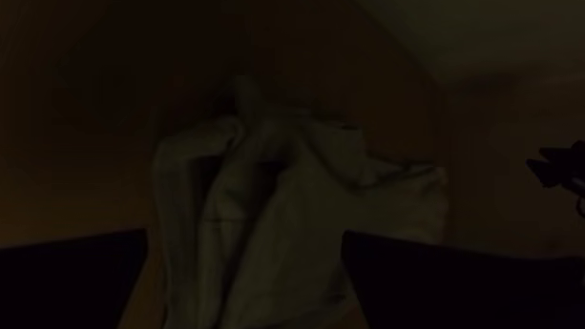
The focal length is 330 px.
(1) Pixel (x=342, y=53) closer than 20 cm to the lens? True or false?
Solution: False
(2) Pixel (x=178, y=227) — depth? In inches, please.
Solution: 6.6 in from the camera.
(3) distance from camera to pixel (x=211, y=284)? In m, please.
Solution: About 0.168 m from the camera.
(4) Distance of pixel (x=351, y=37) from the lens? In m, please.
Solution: Roughly 0.413 m.
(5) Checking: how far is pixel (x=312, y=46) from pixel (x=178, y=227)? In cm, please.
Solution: Around 23.7 cm.
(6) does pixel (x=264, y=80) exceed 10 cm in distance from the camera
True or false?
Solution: True
